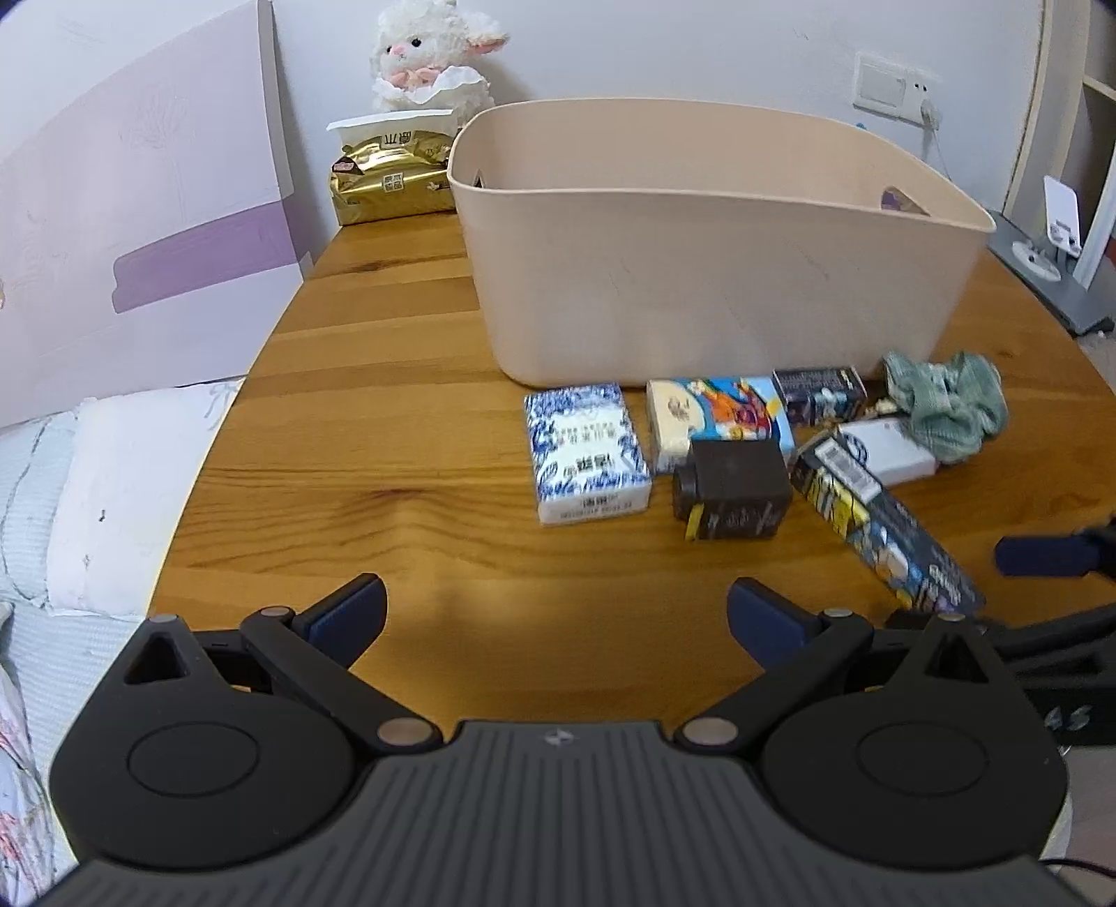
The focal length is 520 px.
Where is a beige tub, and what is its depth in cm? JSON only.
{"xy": [641, 241], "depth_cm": 19.5}
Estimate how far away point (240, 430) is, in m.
0.279
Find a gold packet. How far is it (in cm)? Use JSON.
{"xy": [393, 174], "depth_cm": 42.5}
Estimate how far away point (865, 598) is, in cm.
19.1
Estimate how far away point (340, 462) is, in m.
0.257
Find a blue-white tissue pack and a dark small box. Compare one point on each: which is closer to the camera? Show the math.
Blue-white tissue pack: pixel (591, 467), depth ≈ 21.7 cm
Dark small box: pixel (730, 489), depth ≈ 19.6 cm
Compare the depths: 19.6 < 21.7
Closer to the camera: dark small box
